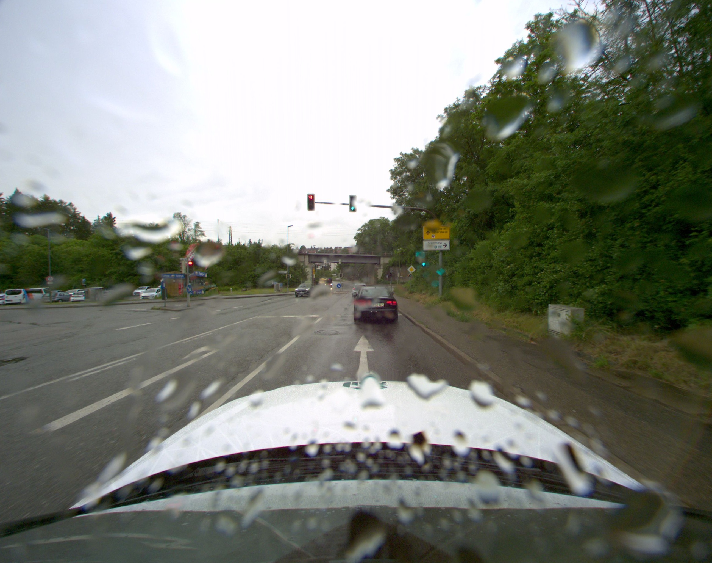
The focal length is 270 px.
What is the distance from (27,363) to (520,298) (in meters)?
12.4

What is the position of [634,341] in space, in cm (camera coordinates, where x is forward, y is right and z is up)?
(496, 508, -114)

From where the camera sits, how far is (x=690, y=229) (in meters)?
4.53

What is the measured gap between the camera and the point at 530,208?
8278 millimetres

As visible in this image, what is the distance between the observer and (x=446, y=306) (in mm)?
12775

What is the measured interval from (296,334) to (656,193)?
8434mm

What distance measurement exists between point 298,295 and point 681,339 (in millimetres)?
30451

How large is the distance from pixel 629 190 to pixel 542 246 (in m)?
2.77

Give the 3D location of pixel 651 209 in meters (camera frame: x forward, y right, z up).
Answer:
(4.65, 5.08, 1.21)

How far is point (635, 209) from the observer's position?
5117 mm

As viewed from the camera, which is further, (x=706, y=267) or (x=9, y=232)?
(x=9, y=232)

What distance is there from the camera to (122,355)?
5826mm

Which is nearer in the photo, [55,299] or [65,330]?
[65,330]

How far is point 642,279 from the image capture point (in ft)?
16.2

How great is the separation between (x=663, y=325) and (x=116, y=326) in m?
16.1

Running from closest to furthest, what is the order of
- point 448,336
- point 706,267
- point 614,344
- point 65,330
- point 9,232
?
point 706,267 → point 614,344 → point 448,336 → point 65,330 → point 9,232

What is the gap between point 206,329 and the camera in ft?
29.7

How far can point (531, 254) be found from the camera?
8.49 metres

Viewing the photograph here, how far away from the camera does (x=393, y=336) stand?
9.73m

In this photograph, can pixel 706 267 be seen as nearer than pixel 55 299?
Yes

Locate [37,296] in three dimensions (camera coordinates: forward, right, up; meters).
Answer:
(32.44, -39.43, -1.96)

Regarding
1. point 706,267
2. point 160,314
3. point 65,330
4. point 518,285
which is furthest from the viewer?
point 160,314

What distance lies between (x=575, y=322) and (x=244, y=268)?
5722 cm
